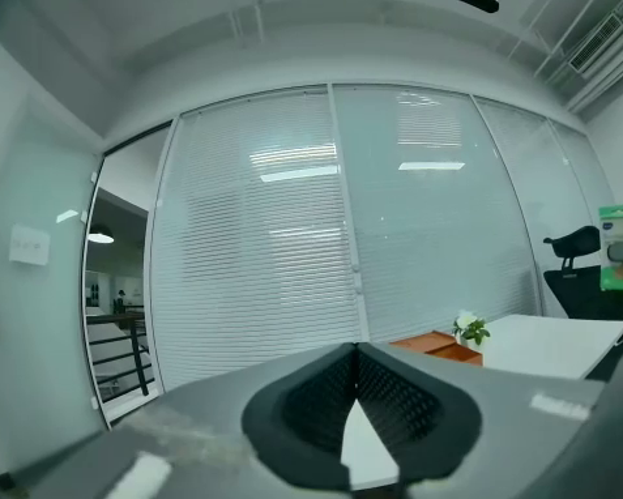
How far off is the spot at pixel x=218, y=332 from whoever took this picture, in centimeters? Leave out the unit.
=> 85.8
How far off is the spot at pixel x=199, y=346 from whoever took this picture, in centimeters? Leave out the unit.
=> 85.7
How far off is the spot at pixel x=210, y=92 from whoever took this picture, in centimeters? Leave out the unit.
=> 111.8
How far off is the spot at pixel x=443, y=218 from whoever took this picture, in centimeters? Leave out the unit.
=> 82.0
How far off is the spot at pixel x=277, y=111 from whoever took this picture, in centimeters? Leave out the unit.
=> 104.2
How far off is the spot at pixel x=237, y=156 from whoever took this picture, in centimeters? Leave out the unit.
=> 101.0
